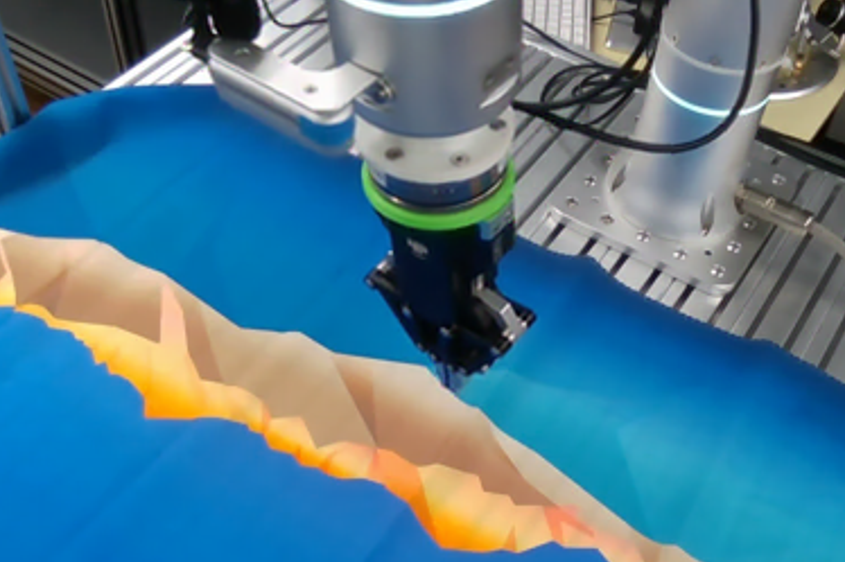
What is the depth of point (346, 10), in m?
0.48
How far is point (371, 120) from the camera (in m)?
0.53
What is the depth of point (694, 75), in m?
0.99
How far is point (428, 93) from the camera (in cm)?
50.3
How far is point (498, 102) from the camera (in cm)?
52.7
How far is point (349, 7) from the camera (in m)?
0.48
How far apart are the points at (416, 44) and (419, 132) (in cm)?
4.9
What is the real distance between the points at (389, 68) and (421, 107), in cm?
2.5
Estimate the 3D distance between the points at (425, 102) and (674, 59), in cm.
56.5
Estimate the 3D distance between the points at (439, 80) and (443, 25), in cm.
2.5
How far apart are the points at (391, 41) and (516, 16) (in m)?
0.07
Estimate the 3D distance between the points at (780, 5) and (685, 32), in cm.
9.1
